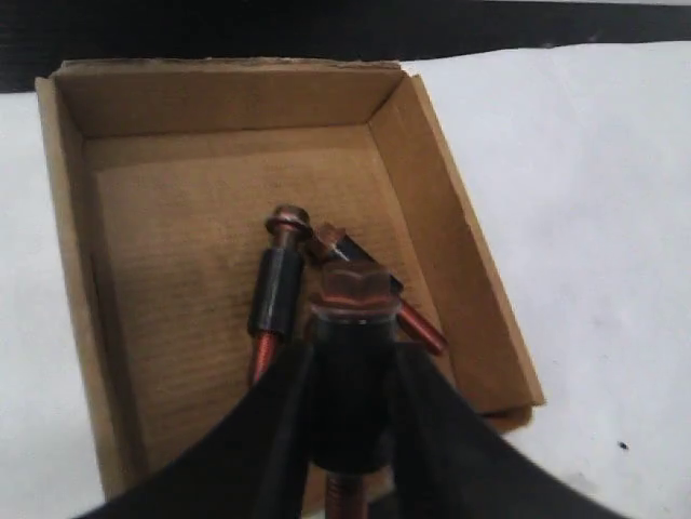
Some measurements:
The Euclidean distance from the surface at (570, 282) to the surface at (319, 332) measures 21.9 centimeters.
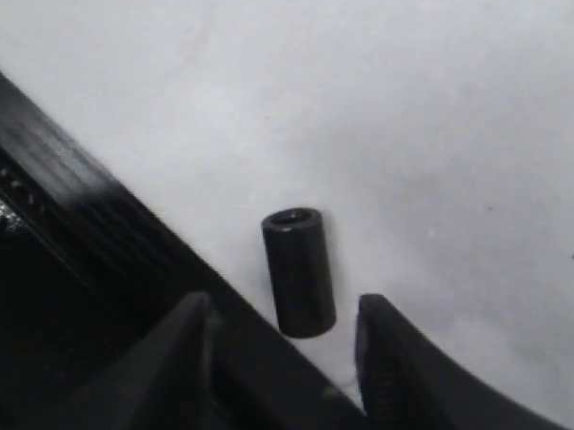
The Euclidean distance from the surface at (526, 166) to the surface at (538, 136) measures 0.8 centimeters.
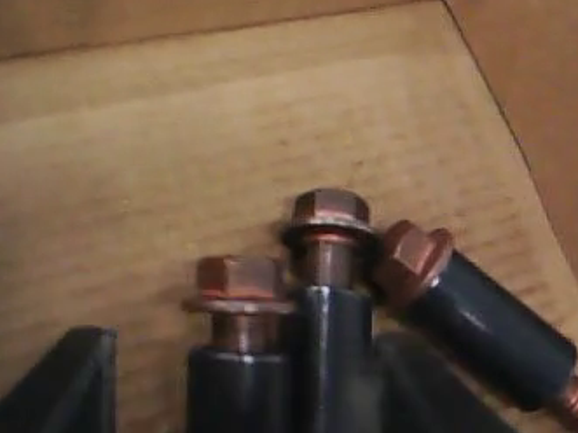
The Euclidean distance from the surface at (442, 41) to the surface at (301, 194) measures 6.5 centimeters.
